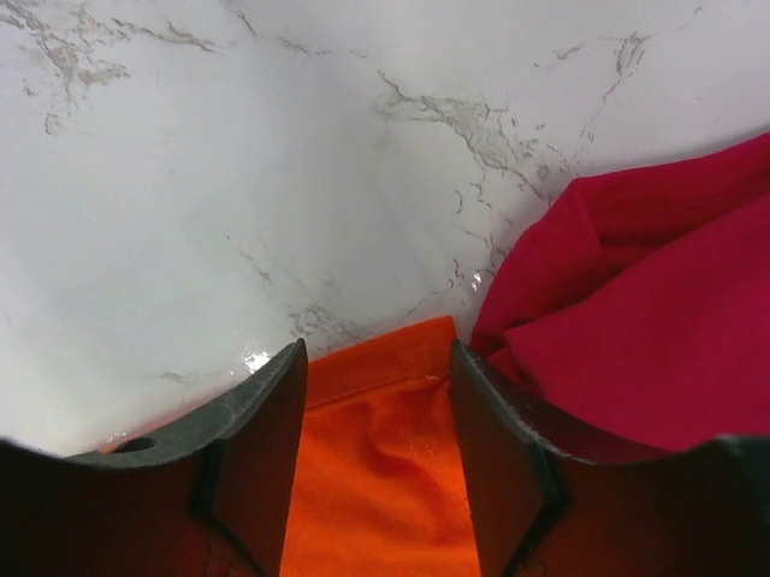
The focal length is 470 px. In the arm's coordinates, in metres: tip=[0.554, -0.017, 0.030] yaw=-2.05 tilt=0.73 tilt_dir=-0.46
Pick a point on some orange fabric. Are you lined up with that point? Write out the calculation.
Orange fabric: at (378, 499)
Going straight down, the gripper lands at: (377, 349)
Offset right in the picture ≈ 0.000 m
Offset up in the picture ≈ -0.054 m
Picture right, in the arm's axes = (cos(yaw), sin(yaw)) = (cos(-2.05), sin(-2.05)) = (-0.461, -0.887)
Picture up, in the arm's axes = (-sin(yaw), cos(yaw)) = (0.887, -0.461)
Move = offset right * picture right + offset up * picture up = 0.000 * (-0.461, -0.887) + (-0.054) * (0.887, -0.461) = (-0.048, 0.025) m
Goal = tip + move = (0.554, -0.017) + (-0.048, 0.025) = (0.506, 0.008) m
Length of the move = sqrt((-0.048)^2 + 0.025^2) = 0.054 m
Lined up (within 0.02 m)? 0.054 >= 0.02, so no
